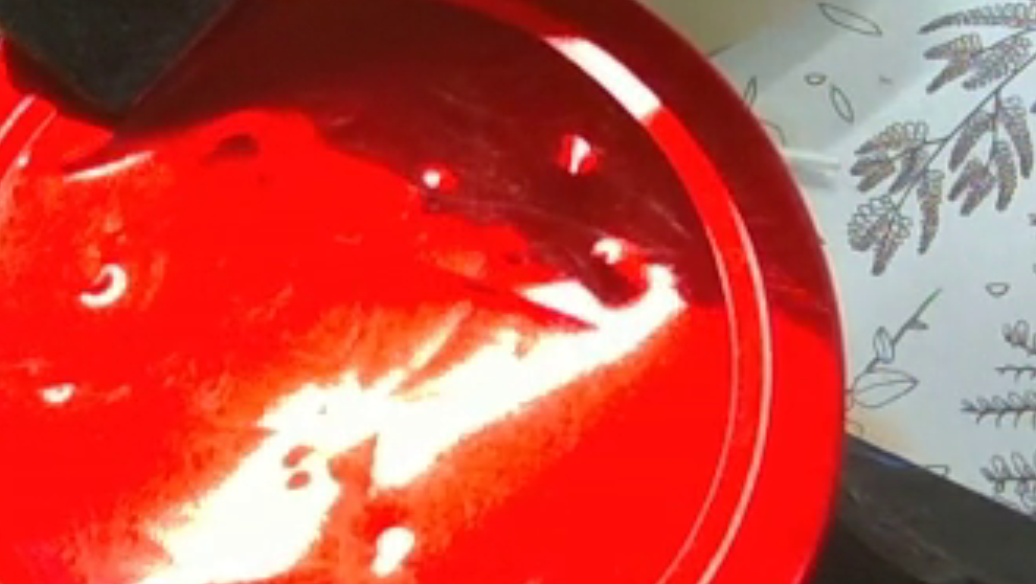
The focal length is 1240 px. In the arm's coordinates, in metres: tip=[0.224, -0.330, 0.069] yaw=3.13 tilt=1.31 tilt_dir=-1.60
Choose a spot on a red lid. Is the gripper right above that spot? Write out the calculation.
Red lid: pixel (346, 422)
Going straight down, the gripper lands at: (328, 361)
Gap right in the image ≈ -0.003 m
Gap up in the image ≈ -0.026 m
Image right, in the arm's axes = (cos(yaw), sin(yaw)) = (cos(3.13), sin(3.13)) = (-1.000, 0.012)
Image up, in the arm's axes = (-sin(yaw), cos(yaw)) = (-0.012, -1.000)
Move = gap right × image right + gap up × image up = -0.003 × (-1.000, 0.012) + (-0.026) × (-0.012, -1.000) = (0.003, 0.026) m
Goal = tip + move = (0.224, -0.330) + (0.003, 0.026) = (0.227, -0.304) m
Length of the move = √(0.003² + 0.026²) = 0.026 m
Lined up (within 0.02 m)? 0.026 ≥ 0.02, so no
